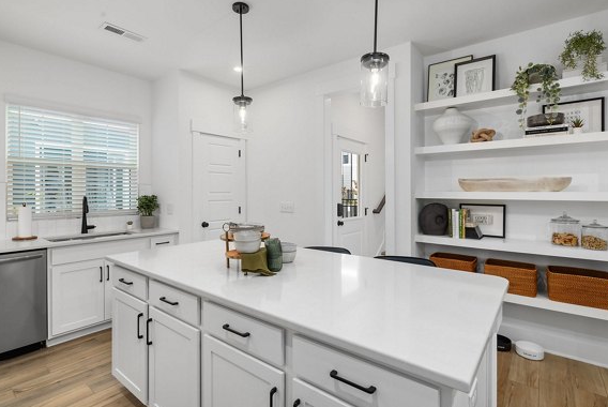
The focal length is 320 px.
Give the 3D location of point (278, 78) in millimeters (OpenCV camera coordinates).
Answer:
(-311, -1558, 3987)

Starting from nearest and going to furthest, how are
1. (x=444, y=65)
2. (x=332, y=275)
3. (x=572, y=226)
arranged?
(x=332, y=275) → (x=572, y=226) → (x=444, y=65)

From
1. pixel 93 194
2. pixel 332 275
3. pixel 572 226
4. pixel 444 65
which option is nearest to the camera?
pixel 332 275

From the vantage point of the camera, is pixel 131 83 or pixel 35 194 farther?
pixel 131 83

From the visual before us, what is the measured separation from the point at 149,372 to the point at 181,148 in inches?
98.6

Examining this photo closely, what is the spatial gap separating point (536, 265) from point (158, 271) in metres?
3.01

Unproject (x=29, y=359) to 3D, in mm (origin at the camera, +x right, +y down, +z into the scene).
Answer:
(-2228, 1264, 2650)

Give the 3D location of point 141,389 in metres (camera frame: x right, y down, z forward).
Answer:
(-0.92, 1.05, 1.84)

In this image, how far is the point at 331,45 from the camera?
10.2 ft

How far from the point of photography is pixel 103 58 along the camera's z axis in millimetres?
3401

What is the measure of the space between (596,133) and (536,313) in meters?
1.54

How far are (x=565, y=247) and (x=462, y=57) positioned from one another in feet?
6.16

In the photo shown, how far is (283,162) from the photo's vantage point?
4.03 m

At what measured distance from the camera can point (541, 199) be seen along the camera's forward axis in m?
2.49

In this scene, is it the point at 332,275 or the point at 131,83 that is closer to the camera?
the point at 332,275

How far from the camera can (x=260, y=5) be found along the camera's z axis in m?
2.47

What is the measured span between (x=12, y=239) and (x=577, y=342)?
16.4 feet

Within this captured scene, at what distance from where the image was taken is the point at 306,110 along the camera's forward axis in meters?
3.78

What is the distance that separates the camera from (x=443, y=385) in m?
0.78

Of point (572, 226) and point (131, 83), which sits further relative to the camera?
point (131, 83)

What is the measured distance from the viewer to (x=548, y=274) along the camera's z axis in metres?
2.50

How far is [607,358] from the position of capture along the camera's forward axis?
8.06 ft

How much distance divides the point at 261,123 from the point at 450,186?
8.06ft
